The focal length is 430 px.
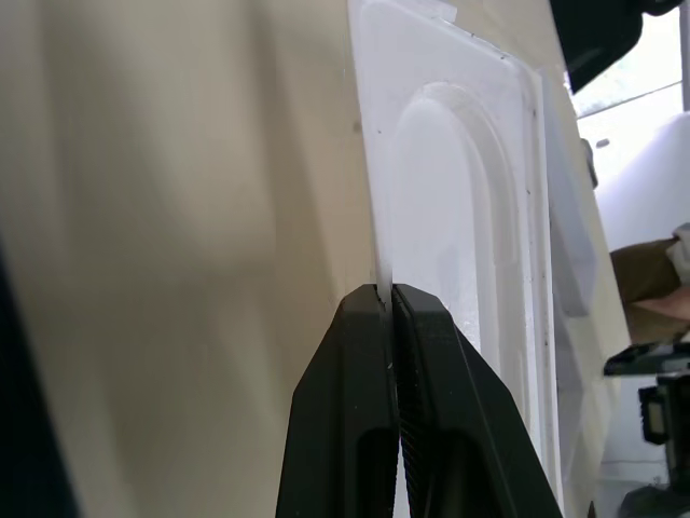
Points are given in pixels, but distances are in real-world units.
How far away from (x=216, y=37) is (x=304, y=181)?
0.054m

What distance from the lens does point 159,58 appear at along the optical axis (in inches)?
4.58

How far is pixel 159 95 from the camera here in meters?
0.114

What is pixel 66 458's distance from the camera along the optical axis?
0.084m

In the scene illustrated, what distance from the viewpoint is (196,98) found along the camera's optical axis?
12.3 cm

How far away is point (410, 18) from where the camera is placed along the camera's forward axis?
131 mm

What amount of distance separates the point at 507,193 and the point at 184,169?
4.62 inches

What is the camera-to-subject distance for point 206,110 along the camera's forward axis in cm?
12.5

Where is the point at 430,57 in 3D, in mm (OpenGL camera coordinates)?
(28, 67, -138)

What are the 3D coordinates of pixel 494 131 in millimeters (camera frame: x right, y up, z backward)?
(57, 50, -160)

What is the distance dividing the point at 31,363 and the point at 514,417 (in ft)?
0.294

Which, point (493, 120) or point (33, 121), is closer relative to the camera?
point (33, 121)

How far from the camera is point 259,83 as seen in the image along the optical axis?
144 millimetres

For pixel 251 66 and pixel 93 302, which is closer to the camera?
pixel 93 302

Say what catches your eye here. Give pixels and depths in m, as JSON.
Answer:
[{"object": "insert", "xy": [465, 205], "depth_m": 0.153}]

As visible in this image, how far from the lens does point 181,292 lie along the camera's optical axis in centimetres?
10.8

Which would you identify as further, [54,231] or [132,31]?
[132,31]

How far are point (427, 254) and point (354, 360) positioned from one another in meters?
0.079
